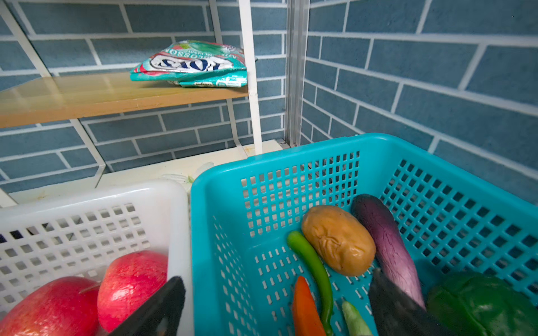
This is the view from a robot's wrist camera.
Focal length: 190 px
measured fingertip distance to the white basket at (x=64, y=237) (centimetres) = 20
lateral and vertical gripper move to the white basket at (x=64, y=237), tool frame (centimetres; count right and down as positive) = [-19, 3]
